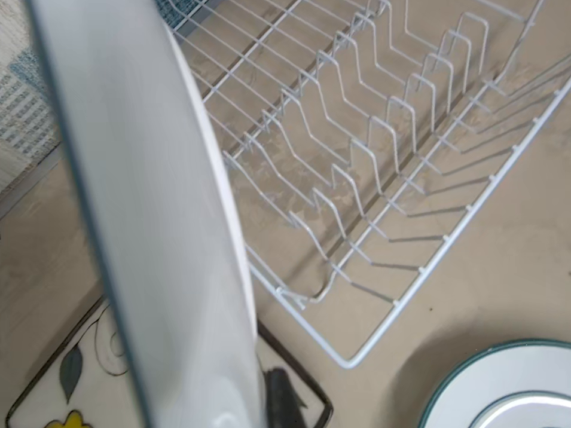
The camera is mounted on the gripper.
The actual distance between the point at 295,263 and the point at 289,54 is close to 23.9cm.
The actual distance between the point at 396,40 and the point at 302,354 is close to 33.6cm.
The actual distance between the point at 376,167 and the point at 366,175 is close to 1.3cm.
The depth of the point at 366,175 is 41.5cm.
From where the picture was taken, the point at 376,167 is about 41.4cm away.
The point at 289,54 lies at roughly 47.5cm from the camera.
